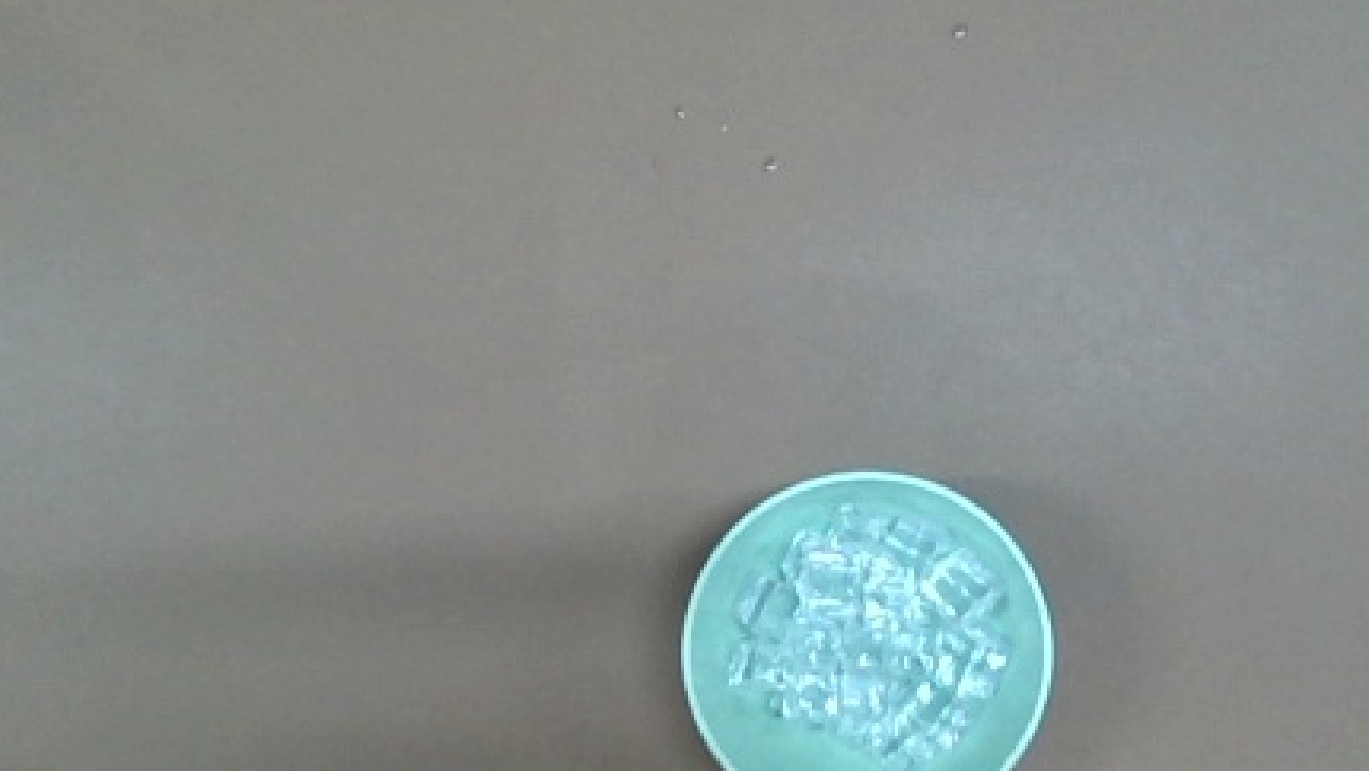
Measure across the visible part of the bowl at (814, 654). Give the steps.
Actual size ≈ 13.6 cm
Edge pixels: (682, 654), (1052, 654)
Size in pixels = 1052 - 682 = 370 px
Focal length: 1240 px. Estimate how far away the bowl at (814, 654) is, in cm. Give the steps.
Distance from the camera = focal length × actual size / size in pixels = 1240 × 13.6 / 370 = 45.6 cm
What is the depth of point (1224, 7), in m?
0.465
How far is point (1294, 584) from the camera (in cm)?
49.3
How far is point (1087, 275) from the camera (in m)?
0.480
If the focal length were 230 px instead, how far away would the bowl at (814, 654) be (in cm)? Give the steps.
Distance from the camera = focal length × actual size / size in pixels = 230 × 13.6 / 370 = 8.5 cm
